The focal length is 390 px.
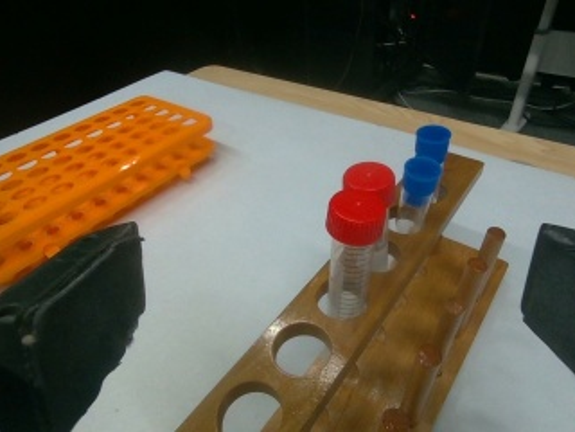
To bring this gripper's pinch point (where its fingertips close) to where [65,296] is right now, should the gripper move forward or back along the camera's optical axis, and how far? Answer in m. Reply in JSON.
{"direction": "back", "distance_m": 0.050}

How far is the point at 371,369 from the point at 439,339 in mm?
46

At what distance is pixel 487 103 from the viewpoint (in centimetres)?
182.2

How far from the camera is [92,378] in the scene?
7.0cm

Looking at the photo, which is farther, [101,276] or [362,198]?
[362,198]

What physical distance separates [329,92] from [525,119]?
1423 mm

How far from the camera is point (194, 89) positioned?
0.584m

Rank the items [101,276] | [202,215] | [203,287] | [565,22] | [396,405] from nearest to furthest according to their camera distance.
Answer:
[101,276], [396,405], [203,287], [202,215], [565,22]

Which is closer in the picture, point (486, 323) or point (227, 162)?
point (486, 323)

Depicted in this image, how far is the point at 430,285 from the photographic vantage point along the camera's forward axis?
25.5 centimetres

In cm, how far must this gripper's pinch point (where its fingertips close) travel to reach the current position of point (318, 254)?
19.4

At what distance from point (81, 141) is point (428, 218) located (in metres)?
0.334

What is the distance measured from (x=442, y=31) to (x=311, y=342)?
190.8 centimetres

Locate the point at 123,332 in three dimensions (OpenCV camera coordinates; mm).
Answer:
(-33, 23, 78)

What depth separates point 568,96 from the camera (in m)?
1.751

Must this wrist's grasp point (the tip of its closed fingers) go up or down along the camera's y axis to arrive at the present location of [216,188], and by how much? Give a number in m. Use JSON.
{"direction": "up", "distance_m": 0.034}

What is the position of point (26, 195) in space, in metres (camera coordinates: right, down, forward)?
(-0.215, -0.017, 0.322)

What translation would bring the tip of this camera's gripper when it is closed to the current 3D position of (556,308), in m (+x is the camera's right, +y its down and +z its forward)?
(0.044, 0.012, -0.035)

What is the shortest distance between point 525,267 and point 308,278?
0.157m

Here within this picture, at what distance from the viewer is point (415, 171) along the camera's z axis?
6.87 inches

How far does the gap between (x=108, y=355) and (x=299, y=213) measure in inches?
10.84

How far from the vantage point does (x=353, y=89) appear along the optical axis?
1.650m

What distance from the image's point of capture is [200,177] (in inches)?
15.75

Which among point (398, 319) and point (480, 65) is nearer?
point (398, 319)

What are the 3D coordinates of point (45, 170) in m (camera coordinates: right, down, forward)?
(-0.214, -0.041, 0.347)

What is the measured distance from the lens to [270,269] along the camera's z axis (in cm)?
29.7

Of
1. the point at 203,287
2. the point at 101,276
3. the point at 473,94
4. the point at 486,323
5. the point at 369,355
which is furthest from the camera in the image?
the point at 473,94
